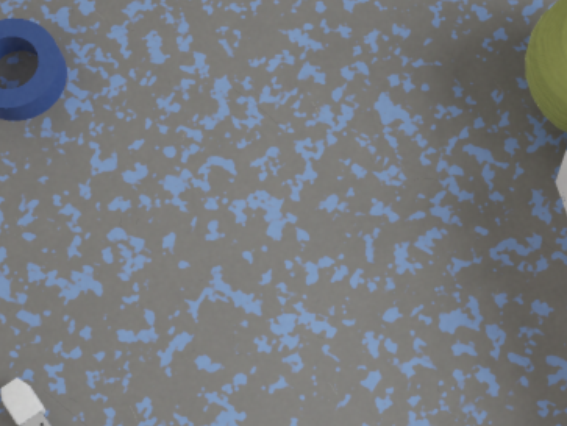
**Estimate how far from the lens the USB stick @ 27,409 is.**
706 mm

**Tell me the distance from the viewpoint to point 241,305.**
724 mm

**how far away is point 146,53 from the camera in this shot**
774 mm

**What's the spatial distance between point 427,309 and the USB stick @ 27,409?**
215 mm

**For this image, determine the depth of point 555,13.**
692 mm

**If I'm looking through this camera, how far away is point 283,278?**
726 mm

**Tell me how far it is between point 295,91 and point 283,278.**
110 mm

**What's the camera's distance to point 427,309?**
714 mm

